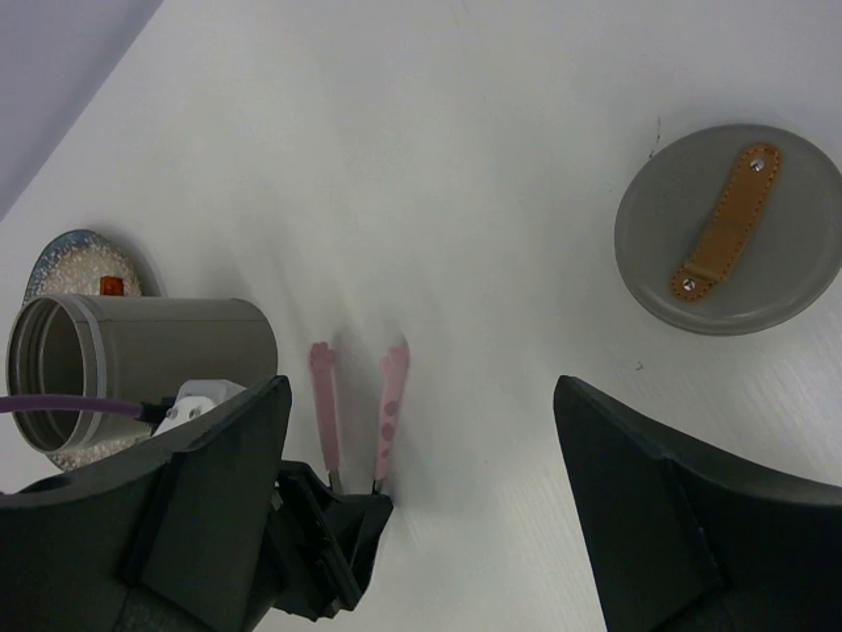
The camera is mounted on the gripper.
[request] Is the end effector positioned to the left of the tan strap at 720,246? (yes/no)
[reply] yes
[request] is the robot's hand on the left or right of the lid at 791,260 in this shot?
[reply] left
